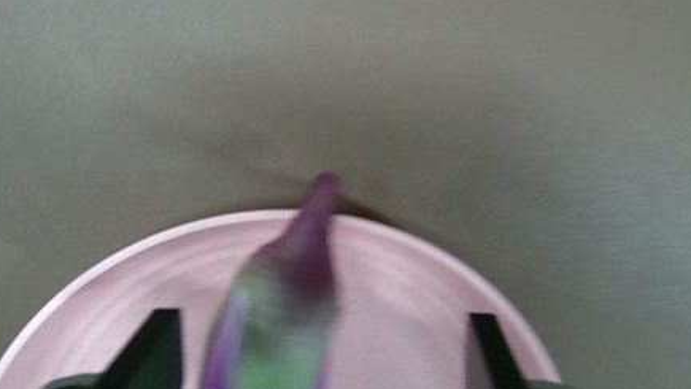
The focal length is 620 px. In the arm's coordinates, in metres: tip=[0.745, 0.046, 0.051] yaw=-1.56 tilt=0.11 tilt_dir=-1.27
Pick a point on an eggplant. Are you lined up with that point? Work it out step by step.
Eggplant: pixel (270, 365)
Where the gripper would land: (323, 351)
Error right in the image ≈ -0.014 m
Error up in the image ≈ -0.002 m
Image right, in the arm's axes = (cos(yaw), sin(yaw)) = (cos(-1.56), sin(-1.56)) = (0.011, -1.000)
Image up, in the arm's axes = (-sin(yaw), cos(yaw)) = (1.000, 0.011)
Move = error right × image right + error up × image up = -0.014 × (0.011, -1.000) + (-0.002) × (1.000, 0.011) = (-0.002, 0.014) m
Goal = tip + move = (0.745, 0.046) + (-0.002, 0.014) = (0.743, 0.060) m
Distance to move = √((-0.002)² + 0.014²) = 0.014 m
Lined up (within 0.02 m)? 0.014 < 0.02, so yes
